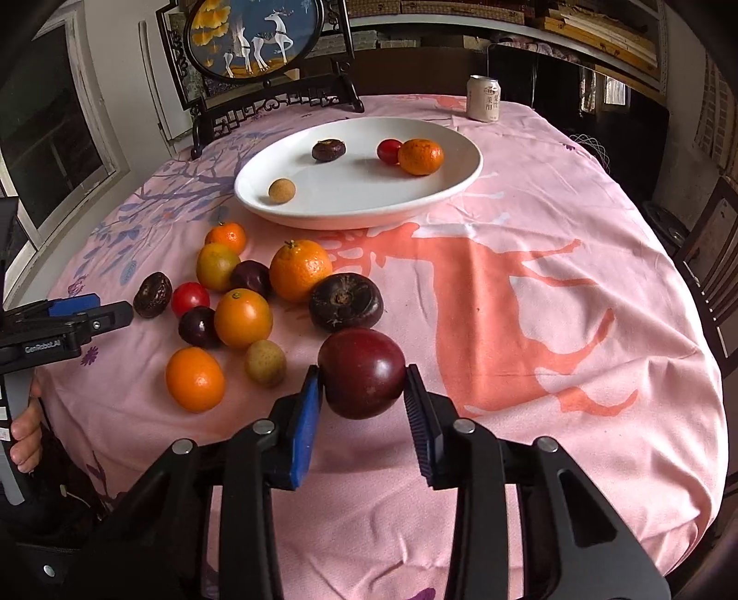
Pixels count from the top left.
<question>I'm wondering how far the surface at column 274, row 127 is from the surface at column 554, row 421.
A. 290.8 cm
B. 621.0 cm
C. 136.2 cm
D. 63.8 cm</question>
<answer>D</answer>
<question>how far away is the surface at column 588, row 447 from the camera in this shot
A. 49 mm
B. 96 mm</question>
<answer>B</answer>
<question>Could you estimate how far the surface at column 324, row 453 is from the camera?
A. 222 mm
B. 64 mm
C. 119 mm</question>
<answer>C</answer>
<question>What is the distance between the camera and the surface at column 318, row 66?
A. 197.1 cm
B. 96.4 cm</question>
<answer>B</answer>
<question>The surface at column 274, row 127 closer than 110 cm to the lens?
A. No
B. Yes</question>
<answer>B</answer>
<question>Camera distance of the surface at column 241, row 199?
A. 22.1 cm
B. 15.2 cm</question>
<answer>A</answer>
